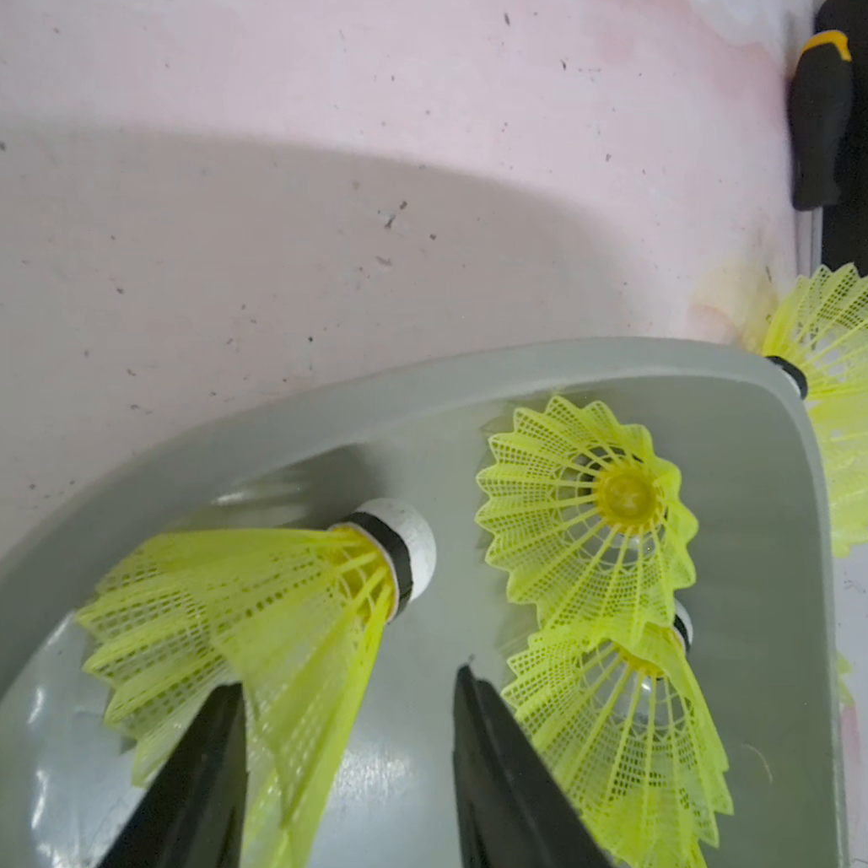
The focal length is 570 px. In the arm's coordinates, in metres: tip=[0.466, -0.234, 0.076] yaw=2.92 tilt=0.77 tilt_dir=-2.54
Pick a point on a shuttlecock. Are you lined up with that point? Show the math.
Shuttlecock: at (585, 517)
Spot straight below the gripper: (231, 630)
Offset right in the picture ≈ 0.103 m
Offset up in the picture ≈ 0.021 m
Picture right, in the arm's axes = (cos(yaw), sin(yaw)) = (cos(2.92), sin(2.92)) = (-0.976, 0.220)
Picture up, in the arm's axes = (-sin(yaw), cos(yaw)) = (-0.220, -0.976)
Move = offset right · picture right + offset up · picture up = 0.103 · (-0.976, 0.220) + 0.021 · (-0.220, -0.976) = (-0.105, 0.002) m
Target = tip + move = (0.466, -0.234) + (-0.105, 0.002) = (0.361, -0.232) m
Length of the move = √((-0.105)² + 0.002²) = 0.105 m
Lined up (within 0.02 m)? 0.105 ≥ 0.02, so no
